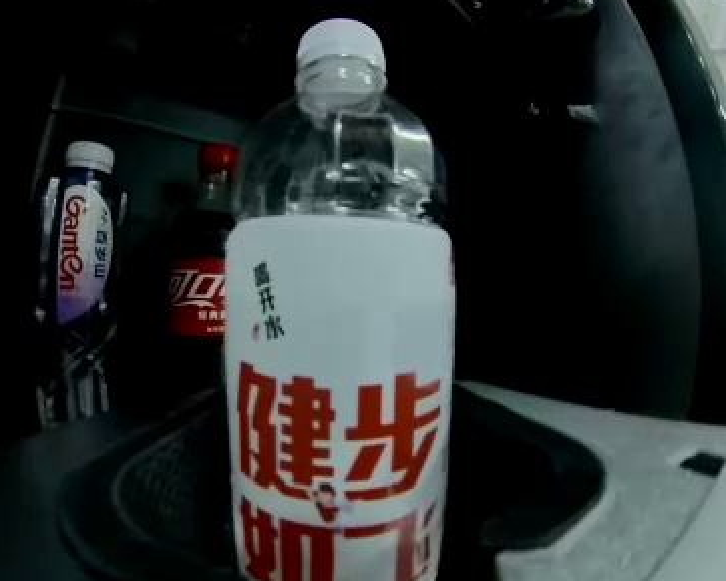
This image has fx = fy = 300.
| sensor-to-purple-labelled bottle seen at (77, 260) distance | 136 millimetres. |
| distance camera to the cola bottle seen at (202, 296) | 174 millimetres. |
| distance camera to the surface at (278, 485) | 70 millimetres. |
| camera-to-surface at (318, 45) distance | 79 millimetres. |
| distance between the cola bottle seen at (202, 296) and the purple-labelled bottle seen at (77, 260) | 80 millimetres. |
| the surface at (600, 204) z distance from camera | 172 millimetres. |
